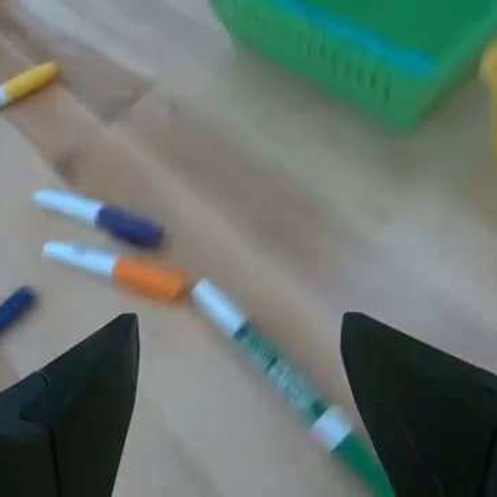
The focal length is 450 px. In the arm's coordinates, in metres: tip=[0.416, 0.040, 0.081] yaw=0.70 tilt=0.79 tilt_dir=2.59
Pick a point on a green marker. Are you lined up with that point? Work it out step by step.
Green marker: pixel (279, 372)
Going straight down, the gripper lands at: (285, 368)
Gap right in the picture ≈ -0.003 m
Gap up in the picture ≈ -0.002 m
Picture right, in the arm's axes = (cos(yaw), sin(yaw)) = (cos(0.70), sin(0.70)) = (0.765, 0.644)
Picture up, in the arm's axes = (-sin(yaw), cos(yaw)) = (-0.644, 0.765)
Move = gap right × picture right + gap up × picture up = -0.003 × (0.765, 0.644) + (-0.002) × (-0.644, 0.765) = (-0.001, -0.003) m
Target = tip + move = (0.416, 0.040) + (-0.001, -0.003) = (0.415, 0.037) m
Distance to move = √((-0.001)² + (-0.003)²) = 0.003 m
Lined up (within 0.02 m)? 0.003 < 0.02, so yes
